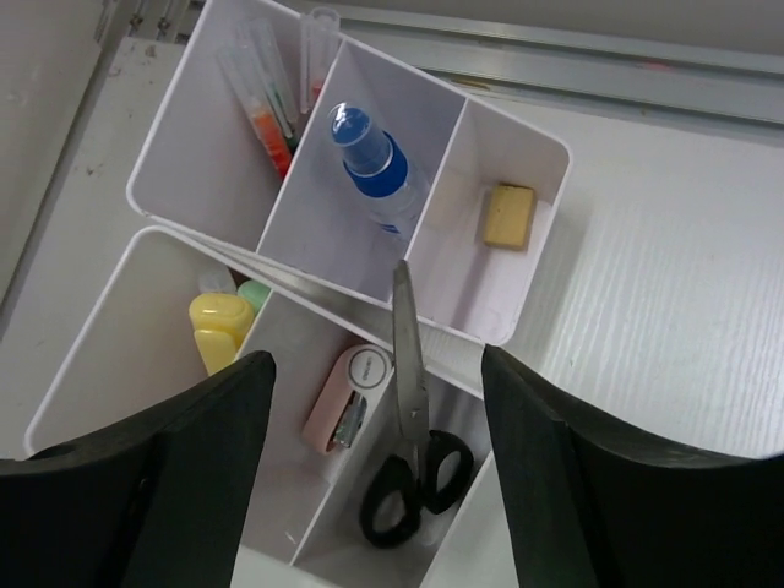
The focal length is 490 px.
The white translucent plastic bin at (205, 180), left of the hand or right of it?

left

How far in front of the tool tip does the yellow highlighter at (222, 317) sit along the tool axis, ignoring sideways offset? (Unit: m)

Approx. 0.027 m.

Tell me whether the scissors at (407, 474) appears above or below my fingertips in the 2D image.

In the 2D image, the scissors at (407, 474) is below the fingertips.

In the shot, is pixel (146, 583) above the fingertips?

No.

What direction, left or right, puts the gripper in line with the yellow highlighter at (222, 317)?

The answer is left.

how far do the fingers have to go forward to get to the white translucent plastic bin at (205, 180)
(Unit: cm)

Roughly 8.9 cm ahead of the tips.

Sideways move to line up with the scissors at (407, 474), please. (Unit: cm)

About 1.1 cm to the right, I think.

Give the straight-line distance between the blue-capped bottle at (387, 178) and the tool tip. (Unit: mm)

That's about 75 mm.

